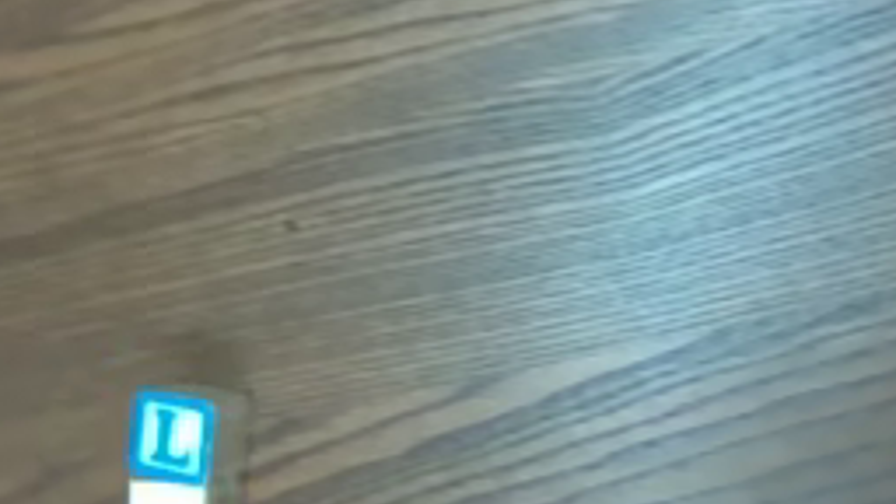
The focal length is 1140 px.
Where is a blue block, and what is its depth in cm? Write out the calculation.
Location: (173, 421)
Endpoints: (167, 482), (178, 398)
Apparent span = sqrt((178 - 167)^2 + (482 - 398)^2) = 85 px
Actual span ≈ 2.9 cm
Distance from the camera = focal length * actual span / apparent span = 1140 * 2.9 / 85 = 38.9 cm
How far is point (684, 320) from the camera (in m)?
0.37
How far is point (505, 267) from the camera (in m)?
0.39
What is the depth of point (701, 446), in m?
0.37
